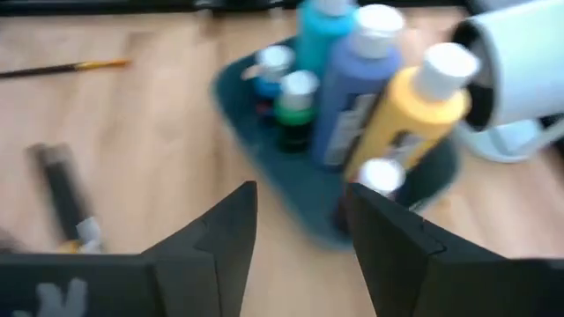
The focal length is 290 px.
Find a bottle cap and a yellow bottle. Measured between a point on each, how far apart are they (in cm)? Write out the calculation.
Bottle cap: at (449, 67), depth ≈ 15.8 cm
Yellow bottle: at (421, 106), depth ≈ 17.7 cm
Difference in the image plane ≈ 1.9 cm
Depth difference = 17.7 − 15.8 = 1.9 cm
Distance = √(difference in the image plane² + depth difference²) = √(1.9² + 1.9²) = 2.7 cm
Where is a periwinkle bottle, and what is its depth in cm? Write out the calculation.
Position in the image: (365, 61)
Opposite edges: (327, 69), (376, 98)
Size in the image = √((376 − 327)² + (98 − 69)²) = 57 px
Real size ≈ 4.1 cm
Depth = focal length × real size / size in the image = 290 × 4.1 / 57 = 20.9 cm
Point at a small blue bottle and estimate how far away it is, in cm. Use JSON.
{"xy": [326, 16], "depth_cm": 21.4}
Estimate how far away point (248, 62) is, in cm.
28.4
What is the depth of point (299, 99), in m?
0.231
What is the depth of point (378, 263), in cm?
8.0
